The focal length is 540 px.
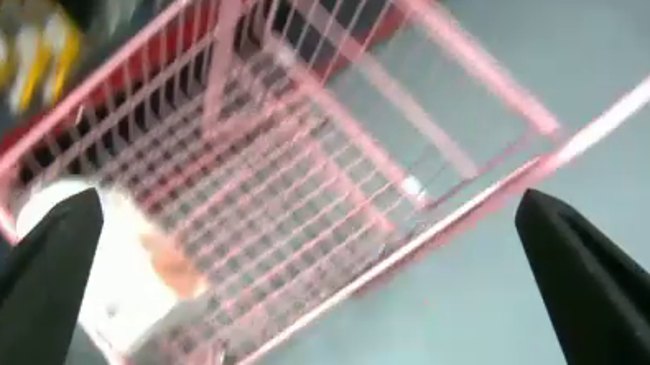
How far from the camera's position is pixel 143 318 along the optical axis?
0.452m

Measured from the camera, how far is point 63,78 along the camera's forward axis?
76.4cm

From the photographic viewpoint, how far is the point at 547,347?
1250 mm

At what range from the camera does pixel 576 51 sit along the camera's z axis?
164.8cm

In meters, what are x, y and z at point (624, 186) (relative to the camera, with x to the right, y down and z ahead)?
(0.761, 0.015, 1.476)

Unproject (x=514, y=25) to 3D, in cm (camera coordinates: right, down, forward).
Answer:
(53.1, -44.2, 164.5)

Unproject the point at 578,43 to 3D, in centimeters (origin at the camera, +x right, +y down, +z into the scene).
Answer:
(71.2, -38.9, 165.5)

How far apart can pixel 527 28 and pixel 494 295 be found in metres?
0.815

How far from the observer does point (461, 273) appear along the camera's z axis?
1.259m

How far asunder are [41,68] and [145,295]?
454 mm

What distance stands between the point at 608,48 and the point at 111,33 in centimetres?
142.4

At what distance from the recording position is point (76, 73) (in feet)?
2.531

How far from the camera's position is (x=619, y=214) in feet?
4.770

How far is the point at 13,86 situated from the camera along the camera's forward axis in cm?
74.4

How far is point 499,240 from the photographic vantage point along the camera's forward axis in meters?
1.289

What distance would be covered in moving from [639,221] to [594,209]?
0.121 metres
